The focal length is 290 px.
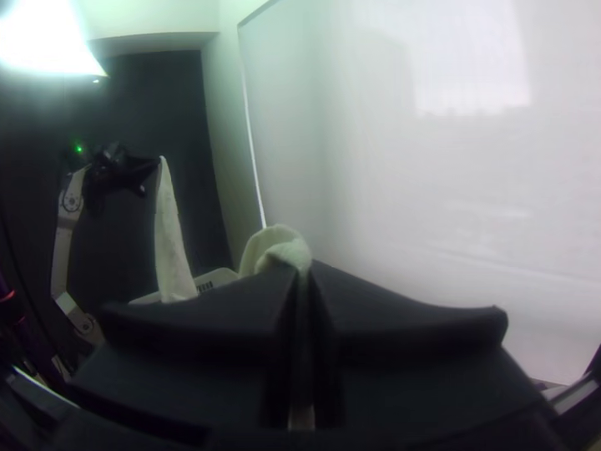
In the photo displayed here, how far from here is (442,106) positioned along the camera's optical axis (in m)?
0.629

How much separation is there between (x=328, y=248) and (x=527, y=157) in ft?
2.716

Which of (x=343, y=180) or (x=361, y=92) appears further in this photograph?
(x=343, y=180)

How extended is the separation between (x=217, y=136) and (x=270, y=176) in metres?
0.607

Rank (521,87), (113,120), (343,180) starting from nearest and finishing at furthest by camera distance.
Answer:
(521,87)
(343,180)
(113,120)

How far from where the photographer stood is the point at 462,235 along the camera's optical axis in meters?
0.708

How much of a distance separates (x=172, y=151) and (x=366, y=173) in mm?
1321

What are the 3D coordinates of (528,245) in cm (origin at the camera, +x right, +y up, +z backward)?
(57.6, -7.0, -55.8)

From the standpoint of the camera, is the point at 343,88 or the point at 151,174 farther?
the point at 343,88

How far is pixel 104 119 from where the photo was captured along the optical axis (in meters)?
1.356

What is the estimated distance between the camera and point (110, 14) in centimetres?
94.8

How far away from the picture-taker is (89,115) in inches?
50.89

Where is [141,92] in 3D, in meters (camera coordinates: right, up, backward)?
(-1.005, 0.799, -1.448)

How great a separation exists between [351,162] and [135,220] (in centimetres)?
133.1

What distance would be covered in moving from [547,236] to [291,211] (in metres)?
1.027

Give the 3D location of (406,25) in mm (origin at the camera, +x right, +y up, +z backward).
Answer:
(293, 537, -602)

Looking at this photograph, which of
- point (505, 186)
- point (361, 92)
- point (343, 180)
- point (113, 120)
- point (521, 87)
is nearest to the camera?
point (521, 87)

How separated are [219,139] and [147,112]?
51.2cm

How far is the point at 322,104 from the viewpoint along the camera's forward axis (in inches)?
37.39

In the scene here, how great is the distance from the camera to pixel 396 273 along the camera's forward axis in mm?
938

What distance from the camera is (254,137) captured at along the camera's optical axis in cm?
135.4

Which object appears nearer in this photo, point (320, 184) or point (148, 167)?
point (148, 167)

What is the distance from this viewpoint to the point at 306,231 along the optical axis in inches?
49.40
